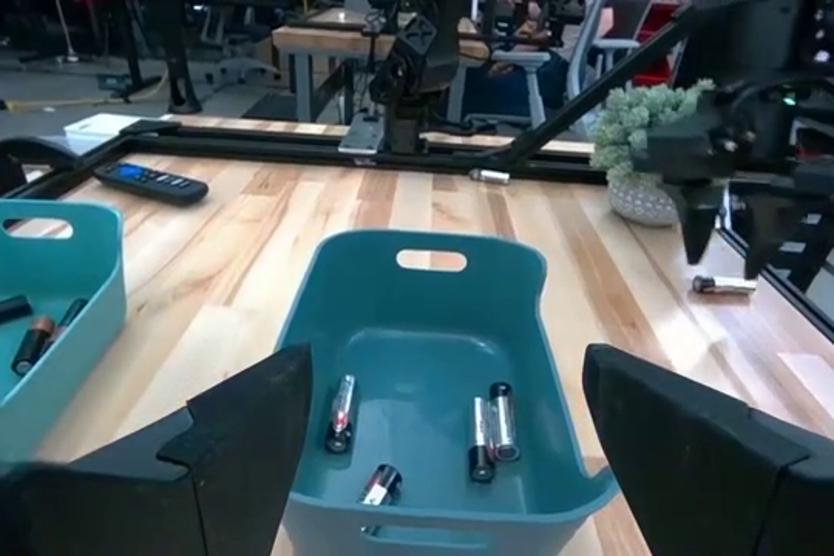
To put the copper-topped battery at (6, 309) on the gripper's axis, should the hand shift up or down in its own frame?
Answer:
Down
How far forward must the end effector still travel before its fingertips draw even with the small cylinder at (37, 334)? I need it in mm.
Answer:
197 mm
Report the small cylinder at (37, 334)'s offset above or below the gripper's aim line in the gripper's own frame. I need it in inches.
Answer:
Down by 3.4 in
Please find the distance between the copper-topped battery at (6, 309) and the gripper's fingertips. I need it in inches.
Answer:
14.8 in
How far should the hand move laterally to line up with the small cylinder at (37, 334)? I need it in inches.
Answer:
Left by 9.9 in
